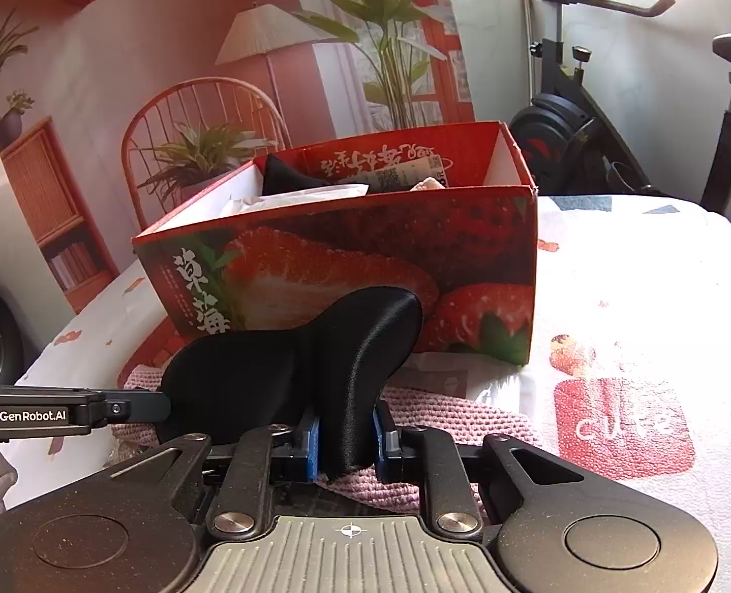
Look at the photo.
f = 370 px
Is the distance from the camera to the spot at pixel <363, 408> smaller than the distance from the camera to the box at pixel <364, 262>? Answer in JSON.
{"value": true}
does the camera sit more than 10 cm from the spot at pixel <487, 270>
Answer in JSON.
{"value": true}
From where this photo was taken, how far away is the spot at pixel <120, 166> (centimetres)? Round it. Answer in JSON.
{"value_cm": 75}
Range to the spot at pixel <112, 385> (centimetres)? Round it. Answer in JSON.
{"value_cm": 33}
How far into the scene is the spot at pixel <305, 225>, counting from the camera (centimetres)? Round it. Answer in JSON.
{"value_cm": 23}
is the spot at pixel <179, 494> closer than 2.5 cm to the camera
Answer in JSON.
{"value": false}
